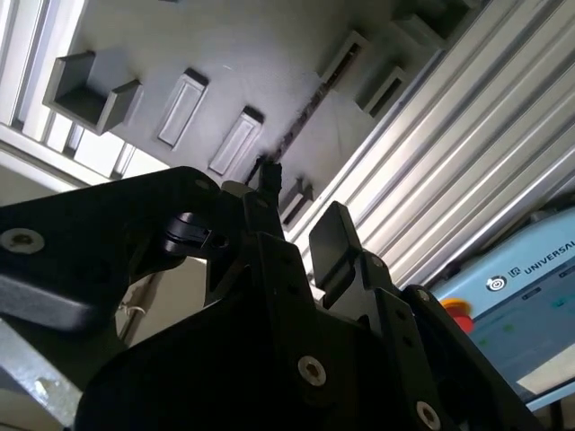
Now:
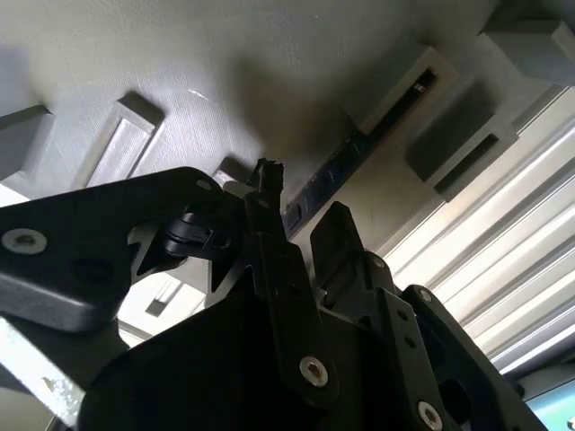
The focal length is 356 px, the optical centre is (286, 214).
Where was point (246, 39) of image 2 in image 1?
[254, 34]
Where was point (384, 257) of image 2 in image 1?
[352, 172]
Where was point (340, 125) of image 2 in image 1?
[312, 81]
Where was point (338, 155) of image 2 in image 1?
[312, 100]
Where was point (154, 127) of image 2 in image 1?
[204, 87]
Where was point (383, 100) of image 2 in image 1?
[332, 62]
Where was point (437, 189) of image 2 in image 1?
[372, 115]
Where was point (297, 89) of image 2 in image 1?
[286, 61]
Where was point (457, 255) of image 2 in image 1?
[401, 169]
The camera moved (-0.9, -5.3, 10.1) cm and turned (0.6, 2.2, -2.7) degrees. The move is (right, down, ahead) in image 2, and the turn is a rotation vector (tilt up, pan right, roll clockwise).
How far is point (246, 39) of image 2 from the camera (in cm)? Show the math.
In image 1: (254, 34)
Lens distortion: small
Without the rotation = (254, 34) rotated by (-0.6, -2.2, 2.7) degrees = (249, 36)
Parallax in x = 249 - 246 = 3 px, too small to triangulate
Depth by eye ~ 13.4 cm
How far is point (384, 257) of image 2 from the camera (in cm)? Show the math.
In image 1: (352, 172)
Lens distortion: small
Without the rotation = (352, 172) rotated by (-0.6, -2.2, 2.7) degrees = (340, 179)
Parallax in y = 179 - 257 = -78 px
Pixels from centre = 179 - 214 = -35 px
Depth = (focal length * move down - pixels from centre * move ahead) / parallax = (356 * (-5.3) - (-35) * 10.1) / (-78) = (-1886.8 - (-353.5)) / (-78) = -1533.3 / (-78) = 19.7 cm
